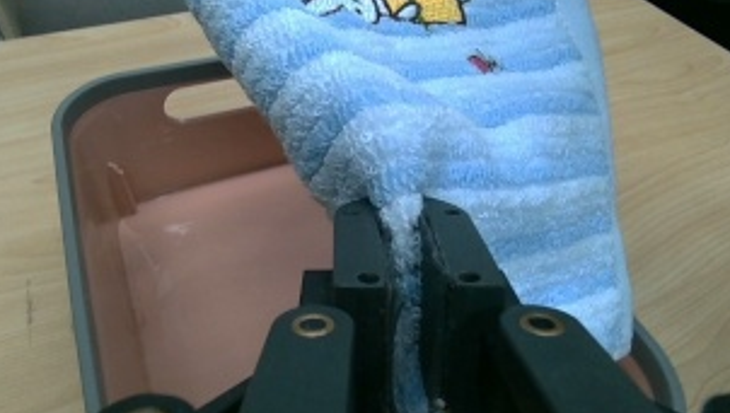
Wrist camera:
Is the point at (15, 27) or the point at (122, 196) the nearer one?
The point at (122, 196)
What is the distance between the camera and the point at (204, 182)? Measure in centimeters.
Roughly 34.3 cm
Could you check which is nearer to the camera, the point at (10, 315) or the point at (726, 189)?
The point at (10, 315)
